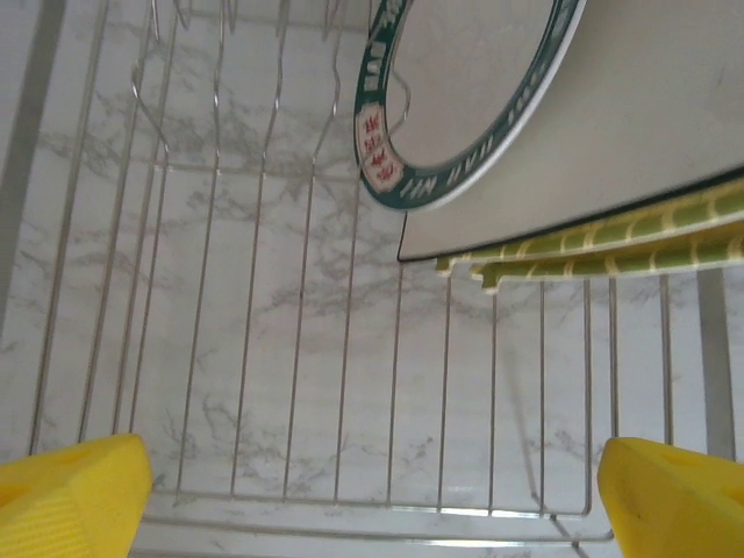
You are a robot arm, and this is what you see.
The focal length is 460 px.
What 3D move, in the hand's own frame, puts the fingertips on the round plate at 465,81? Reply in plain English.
The hand-frame displacement from the fingertips to the round plate at 465,81 is 45mm to the right, 68mm up and 182mm forward.
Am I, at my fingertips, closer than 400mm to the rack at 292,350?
Yep
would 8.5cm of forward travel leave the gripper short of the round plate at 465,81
Yep
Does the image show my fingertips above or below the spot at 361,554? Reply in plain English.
The fingertips appear above the spot at 361,554 in the image.
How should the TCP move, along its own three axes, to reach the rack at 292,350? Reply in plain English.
The fingertips will meet the rack at 292,350 after a gripper-frame move of 54mm to the left, 92mm down and 182mm forward.
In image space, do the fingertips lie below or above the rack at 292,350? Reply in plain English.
In the image, the fingertips are below the rack at 292,350.
